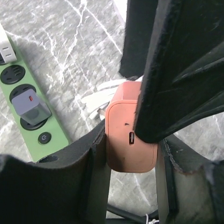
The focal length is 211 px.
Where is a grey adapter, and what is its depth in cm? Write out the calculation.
Position in the image: (30, 107)
Opposite edges: (21, 93), (40, 122)
Size in pixels = √((40 − 21)² + (122 − 93)²) = 35 px
Actual size ≈ 4.3 cm
Distance = focal length × actual size ÷ size in pixels = 211 × 4.3 ÷ 35 = 25.9 cm
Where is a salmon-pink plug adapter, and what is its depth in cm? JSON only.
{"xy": [128, 140], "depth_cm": 11.0}
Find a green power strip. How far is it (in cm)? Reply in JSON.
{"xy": [36, 149], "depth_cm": 25.7}
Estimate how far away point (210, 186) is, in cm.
3.3
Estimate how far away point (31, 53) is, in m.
0.377
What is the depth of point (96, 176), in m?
0.085
